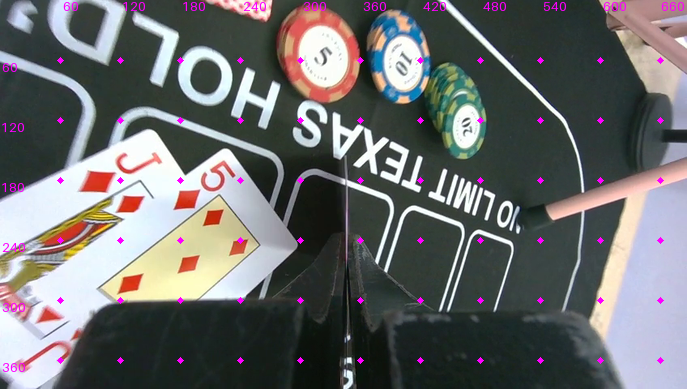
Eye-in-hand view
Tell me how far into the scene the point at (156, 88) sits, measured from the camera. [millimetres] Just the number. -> 135
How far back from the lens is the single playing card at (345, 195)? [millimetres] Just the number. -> 190
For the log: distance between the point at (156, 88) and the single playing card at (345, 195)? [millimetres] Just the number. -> 100
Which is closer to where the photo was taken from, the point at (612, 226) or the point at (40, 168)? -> point at (40, 168)
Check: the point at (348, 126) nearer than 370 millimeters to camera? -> Yes.
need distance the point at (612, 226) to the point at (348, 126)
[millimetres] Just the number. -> 439
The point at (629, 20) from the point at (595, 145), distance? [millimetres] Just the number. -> 147
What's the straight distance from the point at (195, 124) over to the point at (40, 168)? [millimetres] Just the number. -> 54
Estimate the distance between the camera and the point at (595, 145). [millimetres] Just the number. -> 383
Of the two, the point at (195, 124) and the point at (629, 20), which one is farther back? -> point at (629, 20)
